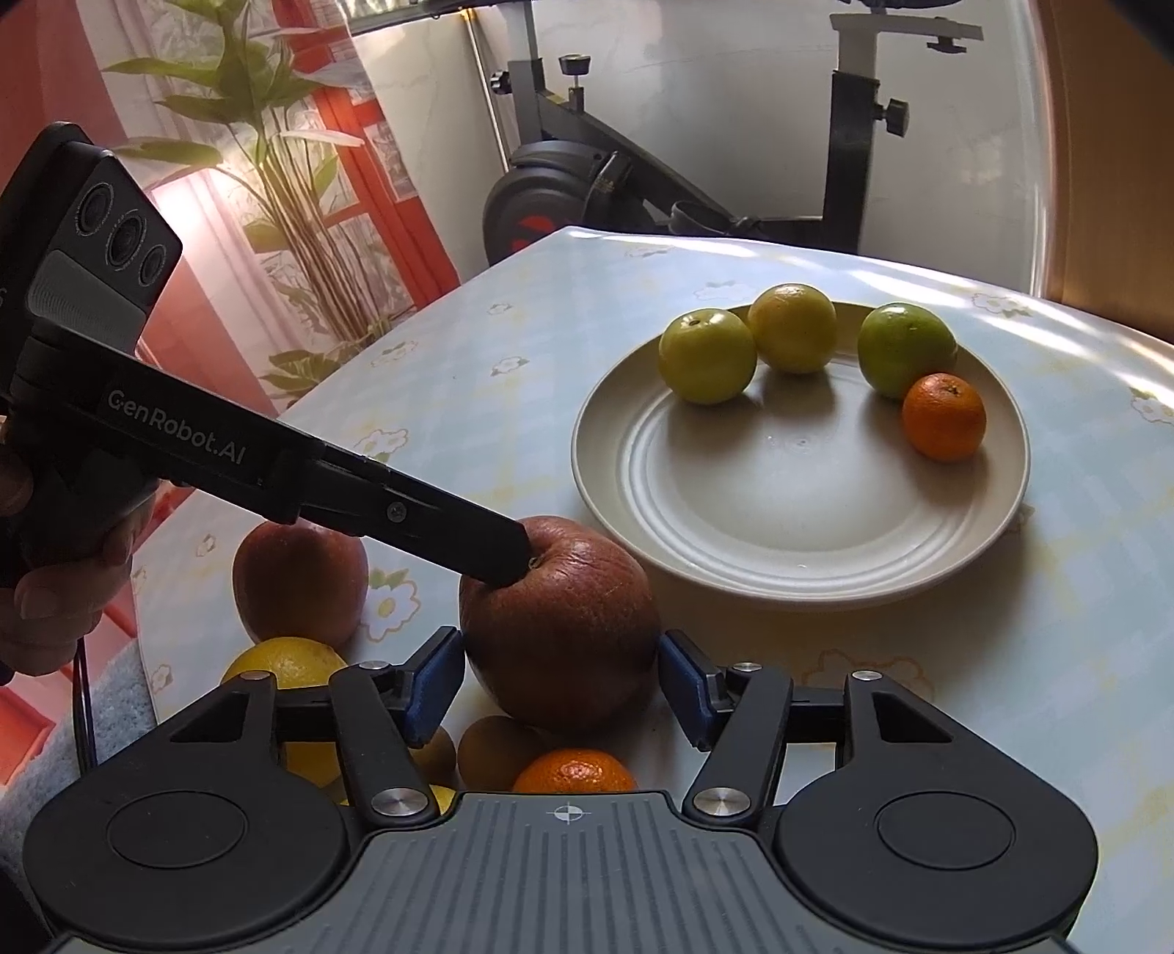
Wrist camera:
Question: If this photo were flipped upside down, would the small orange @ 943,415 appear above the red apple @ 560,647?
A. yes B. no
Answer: B

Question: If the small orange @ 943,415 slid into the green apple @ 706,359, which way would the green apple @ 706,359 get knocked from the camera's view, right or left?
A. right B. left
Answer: B

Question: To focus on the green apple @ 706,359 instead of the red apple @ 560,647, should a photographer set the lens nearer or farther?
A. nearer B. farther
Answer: B

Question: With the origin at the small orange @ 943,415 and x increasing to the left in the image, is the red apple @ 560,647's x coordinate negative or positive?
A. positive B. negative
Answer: A

